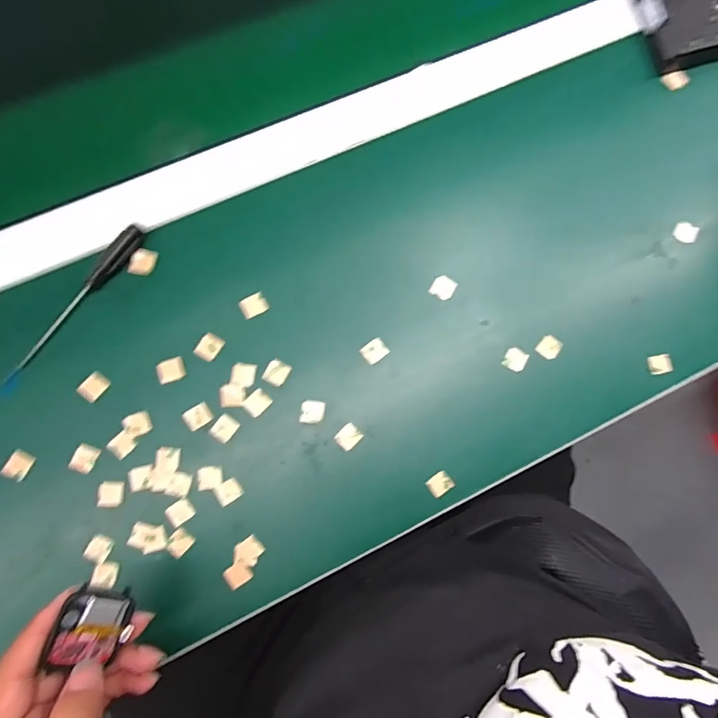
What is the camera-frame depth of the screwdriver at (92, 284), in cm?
33.8
